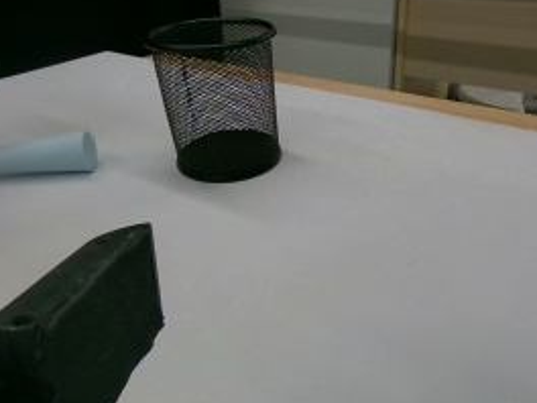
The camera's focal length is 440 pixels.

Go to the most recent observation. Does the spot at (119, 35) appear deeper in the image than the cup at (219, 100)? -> yes
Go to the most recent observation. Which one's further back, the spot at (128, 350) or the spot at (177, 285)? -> spot at (177, 285)
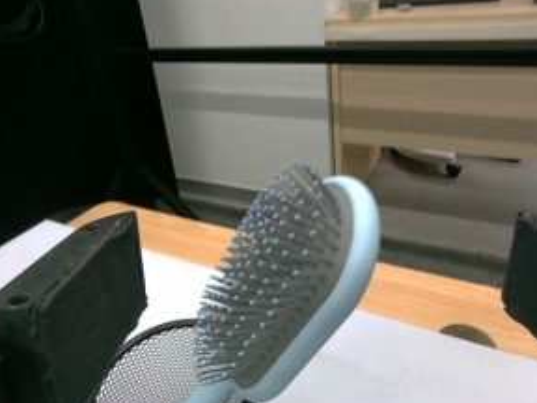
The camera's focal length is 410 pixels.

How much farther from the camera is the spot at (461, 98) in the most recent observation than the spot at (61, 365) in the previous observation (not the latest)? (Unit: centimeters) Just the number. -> 112.8
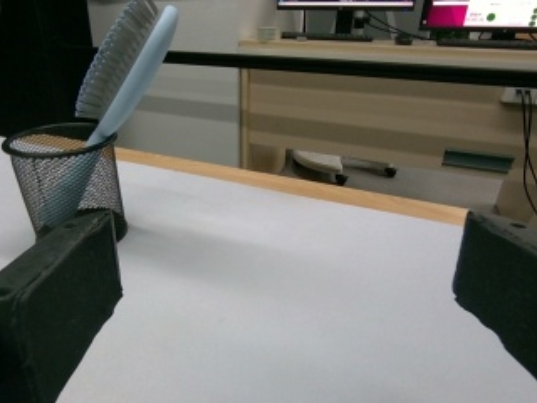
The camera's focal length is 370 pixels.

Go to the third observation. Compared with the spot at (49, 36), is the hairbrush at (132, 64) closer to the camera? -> yes
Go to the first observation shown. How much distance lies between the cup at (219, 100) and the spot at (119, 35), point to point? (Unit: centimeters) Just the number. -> 145.9
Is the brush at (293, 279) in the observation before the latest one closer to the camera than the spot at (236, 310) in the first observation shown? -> yes
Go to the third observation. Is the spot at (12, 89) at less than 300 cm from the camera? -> yes
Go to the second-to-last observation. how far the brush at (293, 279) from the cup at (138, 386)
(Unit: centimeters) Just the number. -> 14.0
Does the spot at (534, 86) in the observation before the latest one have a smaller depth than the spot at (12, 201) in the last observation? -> no
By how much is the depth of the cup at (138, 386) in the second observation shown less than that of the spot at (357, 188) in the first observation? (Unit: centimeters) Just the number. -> 7.2
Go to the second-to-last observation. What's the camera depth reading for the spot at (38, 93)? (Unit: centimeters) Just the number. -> 134.9
